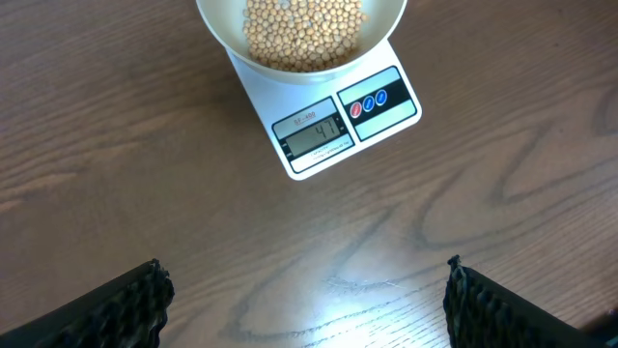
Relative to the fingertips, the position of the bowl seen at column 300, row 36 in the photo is higher.
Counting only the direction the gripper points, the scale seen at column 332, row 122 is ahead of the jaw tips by 23 centimetres.
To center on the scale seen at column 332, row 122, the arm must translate right.
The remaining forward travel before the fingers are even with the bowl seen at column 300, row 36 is 25 centimetres.
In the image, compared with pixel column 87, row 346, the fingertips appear higher.
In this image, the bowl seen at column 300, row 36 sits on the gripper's left.
